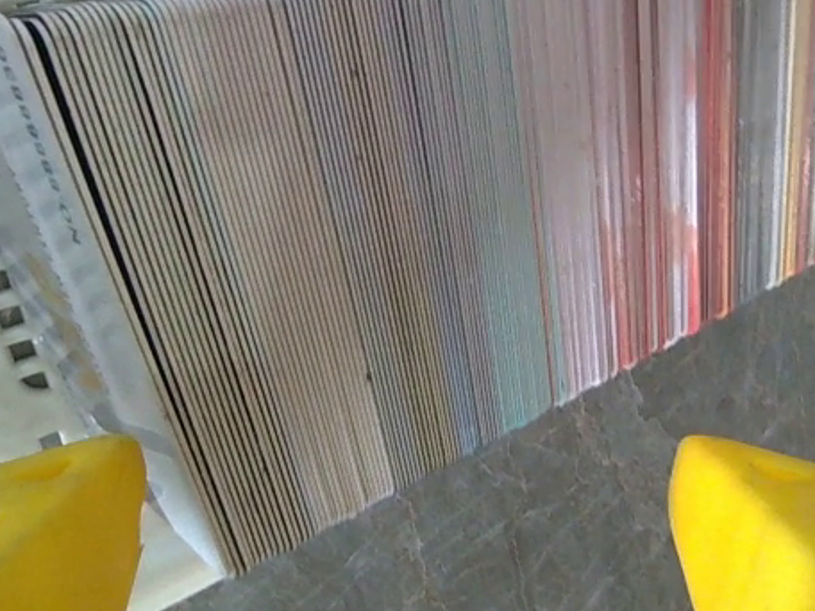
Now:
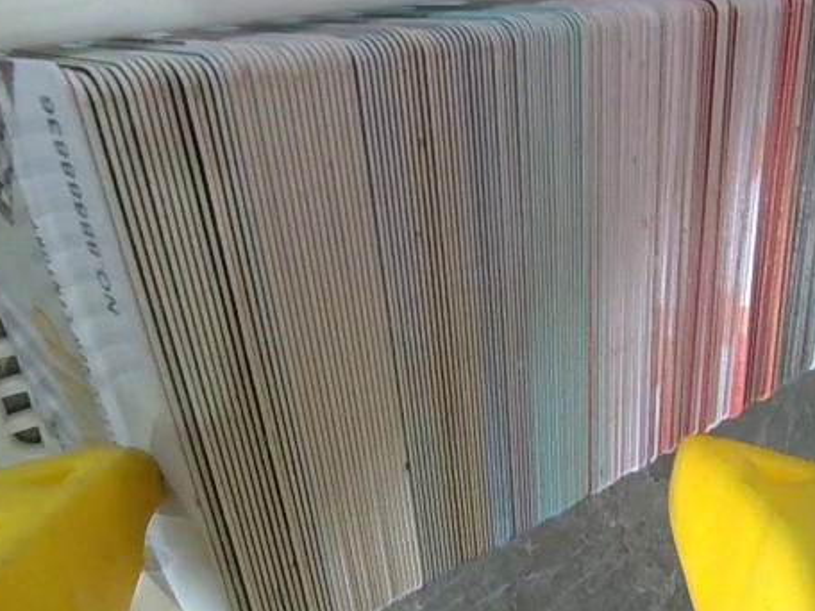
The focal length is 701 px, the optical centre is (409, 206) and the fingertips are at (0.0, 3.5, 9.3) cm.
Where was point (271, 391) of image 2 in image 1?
[230, 305]
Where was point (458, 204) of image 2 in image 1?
[395, 128]
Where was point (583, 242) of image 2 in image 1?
[522, 162]
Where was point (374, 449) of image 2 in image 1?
[334, 363]
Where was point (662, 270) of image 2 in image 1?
[604, 190]
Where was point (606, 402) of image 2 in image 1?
[561, 318]
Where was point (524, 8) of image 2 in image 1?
out of view
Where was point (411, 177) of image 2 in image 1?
[347, 104]
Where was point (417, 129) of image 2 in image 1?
[348, 60]
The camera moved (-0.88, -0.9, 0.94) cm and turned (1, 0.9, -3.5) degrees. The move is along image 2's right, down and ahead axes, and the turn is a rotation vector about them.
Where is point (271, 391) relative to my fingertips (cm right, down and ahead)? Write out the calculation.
Match in image 1: (230, 305)
Lens distortion: small
With the camera's turn undone = (230, 305) rotated by (-1, -0.9, 3.5) degrees = (212, 306)
Disparity in y = 306 − 391 = -85 px
Pixels from centre = 306 − 206 = 100 px
Depth = (focal length × move down − pixels from centre × move ahead) / disparity = (701 × (-0.9) − 100 × 0.94) / (-85) = (-630.9 − 94) / (-85) = -724.9 / (-85) = 8.5 cm
Right of the camera = (x − centre x) × depth / focal length = (271 − 409) × 8.5 / 701 = -1.7 cm
Down from the camera = (y − centre y) × depth / focal length = (391 − 206) × 8.5 / 701 = 2.2 cm
Offset = (right, down, depth) − fingertips = (-1.7, 2.2, 8.5) − (0.0, 3.5, 9.3) = (-1.7, -1.3, -0.8) cm
Between the fingers? maybe
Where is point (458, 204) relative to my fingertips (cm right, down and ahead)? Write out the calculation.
Match in image 1: (395, 128)
Lens distortion: small
With the camera's turn undone = (395, 128) rotated by (-1, -0.9, 3.5) degrees = (388, 139)
Disparity in x = 388 − 458 = -70 px
Pixels from centre = 388 − 409 = -21 px
Depth = (focal length × move right − pixels from centre × move ahead) / disparity = (701 × (-0.88) − (-21) × 0.94) / (-70) = (-616.88 − (-19.74)) / (-70) = -597.14 / (-70) = 8.5 cm
Right of the camera = (x − centre x) × depth / focal length = (458 − 409) × 8.5 / 701 = 0.6 cm
Down from the camera = (y − centre y) × depth / focal length = (204 − 206) × 8.5 / 701 = 0.0 cm
Offset = (right, down, depth) − fingertips = (0.6, 0.0, 8.5) − (0.0, 3.5, 9.3) = (0.6, -3.5, -0.8) cm
Between the fingers? no
